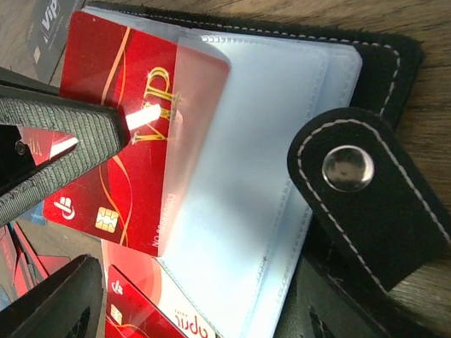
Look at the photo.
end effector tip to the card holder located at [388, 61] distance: 73 millimetres
